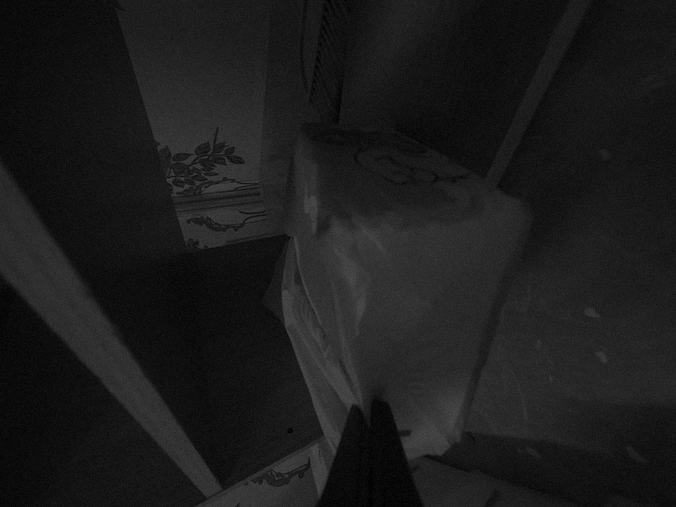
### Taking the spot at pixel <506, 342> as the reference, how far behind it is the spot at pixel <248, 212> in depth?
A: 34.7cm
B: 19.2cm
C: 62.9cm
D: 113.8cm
C

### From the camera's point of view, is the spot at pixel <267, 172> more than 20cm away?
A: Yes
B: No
A

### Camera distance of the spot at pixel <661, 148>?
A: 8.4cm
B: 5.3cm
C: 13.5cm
A

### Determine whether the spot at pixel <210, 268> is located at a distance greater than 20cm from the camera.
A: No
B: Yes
B

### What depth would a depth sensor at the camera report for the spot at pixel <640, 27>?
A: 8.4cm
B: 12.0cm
A

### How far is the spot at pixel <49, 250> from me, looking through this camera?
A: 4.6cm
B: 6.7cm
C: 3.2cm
B

